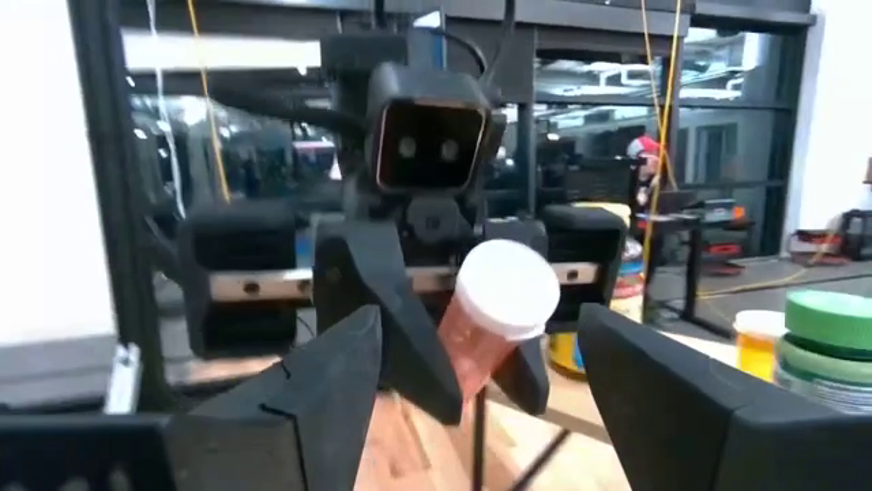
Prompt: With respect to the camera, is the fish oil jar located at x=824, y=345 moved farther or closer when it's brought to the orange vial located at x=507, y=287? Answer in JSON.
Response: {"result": "closer"}

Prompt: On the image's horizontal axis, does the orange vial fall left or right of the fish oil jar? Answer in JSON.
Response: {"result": "left"}

